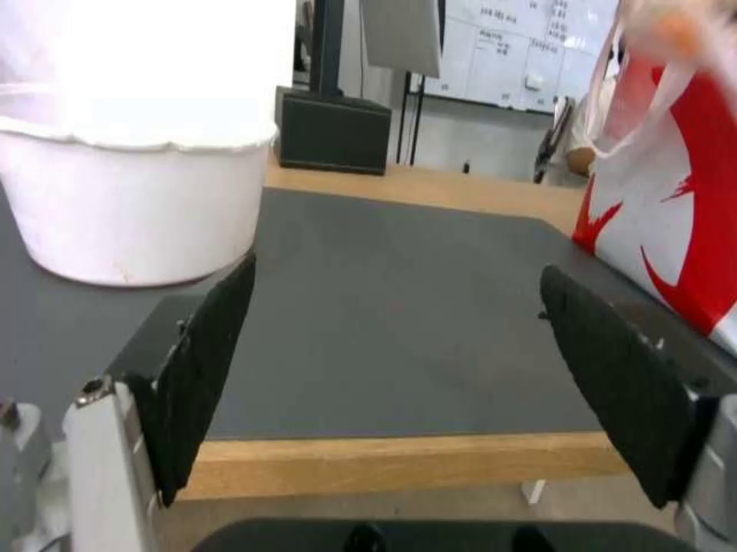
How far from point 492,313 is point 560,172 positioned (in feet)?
6.956

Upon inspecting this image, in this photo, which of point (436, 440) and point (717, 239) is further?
point (717, 239)

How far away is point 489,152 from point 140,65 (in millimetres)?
3017

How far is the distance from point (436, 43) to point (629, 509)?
158.3 centimetres

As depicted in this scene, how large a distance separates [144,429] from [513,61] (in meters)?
3.253

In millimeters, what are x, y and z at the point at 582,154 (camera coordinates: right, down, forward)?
(1134, -501, 1970)

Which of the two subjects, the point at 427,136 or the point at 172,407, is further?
the point at 427,136

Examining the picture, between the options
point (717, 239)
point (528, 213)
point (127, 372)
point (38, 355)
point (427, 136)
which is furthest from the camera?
point (427, 136)

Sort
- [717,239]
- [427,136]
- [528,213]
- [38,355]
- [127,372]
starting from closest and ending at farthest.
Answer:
[127,372]
[38,355]
[717,239]
[528,213]
[427,136]

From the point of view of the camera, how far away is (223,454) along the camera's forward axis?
19.0 centimetres

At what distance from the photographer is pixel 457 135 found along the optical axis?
10.406ft

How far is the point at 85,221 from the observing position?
252mm

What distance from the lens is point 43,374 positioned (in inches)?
8.18

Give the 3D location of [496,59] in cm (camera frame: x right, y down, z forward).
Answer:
(95.9, -125.1, 279.7)

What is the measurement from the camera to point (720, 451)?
0.073 m

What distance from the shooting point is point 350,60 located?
269.3cm

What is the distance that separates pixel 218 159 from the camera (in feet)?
0.885

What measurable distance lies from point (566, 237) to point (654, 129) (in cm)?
21.5

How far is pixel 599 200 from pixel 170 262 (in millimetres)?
499

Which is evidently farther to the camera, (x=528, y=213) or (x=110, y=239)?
(x=528, y=213)

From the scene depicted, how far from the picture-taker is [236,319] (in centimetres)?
11.8

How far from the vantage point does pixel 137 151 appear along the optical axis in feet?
0.775

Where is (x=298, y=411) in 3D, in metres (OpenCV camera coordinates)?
(-0.042, 0.059, 0.220)
